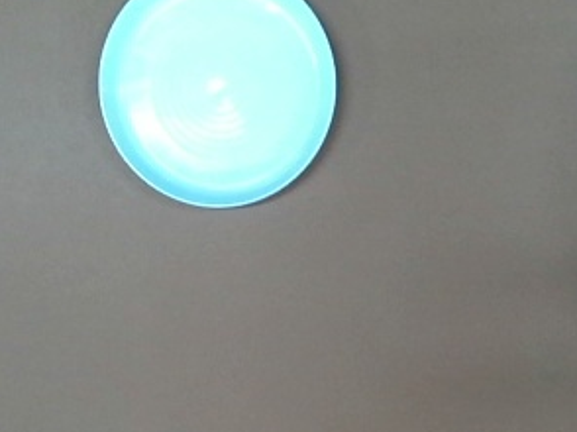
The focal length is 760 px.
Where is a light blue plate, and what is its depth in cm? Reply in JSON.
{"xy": [218, 89], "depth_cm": 60.0}
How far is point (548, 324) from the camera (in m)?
0.630
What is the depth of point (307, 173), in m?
0.616
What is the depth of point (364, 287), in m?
0.630
